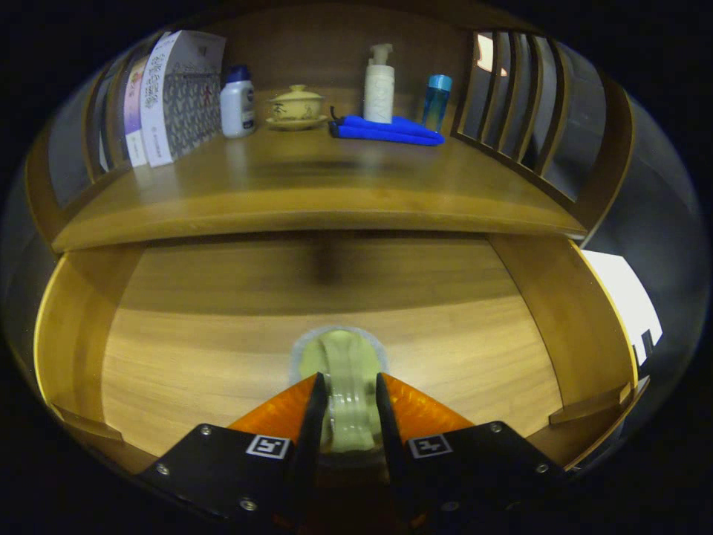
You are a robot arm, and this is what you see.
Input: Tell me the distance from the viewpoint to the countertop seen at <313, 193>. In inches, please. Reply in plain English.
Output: From where the picture was taken, the countertop seen at <313, 193> is about 5.6 in away.
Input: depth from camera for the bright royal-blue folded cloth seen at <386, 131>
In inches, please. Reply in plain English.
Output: From where the picture was taken, the bright royal-blue folded cloth seen at <386, 131> is about 9.7 in away.
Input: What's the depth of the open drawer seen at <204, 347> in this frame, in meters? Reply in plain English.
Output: The distance between the lens and the open drawer seen at <204, 347> is 0.167 m.
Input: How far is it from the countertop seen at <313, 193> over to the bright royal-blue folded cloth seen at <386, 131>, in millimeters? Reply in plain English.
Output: The countertop seen at <313, 193> and the bright royal-blue folded cloth seen at <386, 131> are 183 mm apart.
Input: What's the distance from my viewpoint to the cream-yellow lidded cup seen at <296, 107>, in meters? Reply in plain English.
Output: The camera sees the cream-yellow lidded cup seen at <296, 107> at a depth of 0.236 m.
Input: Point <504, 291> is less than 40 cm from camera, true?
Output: yep
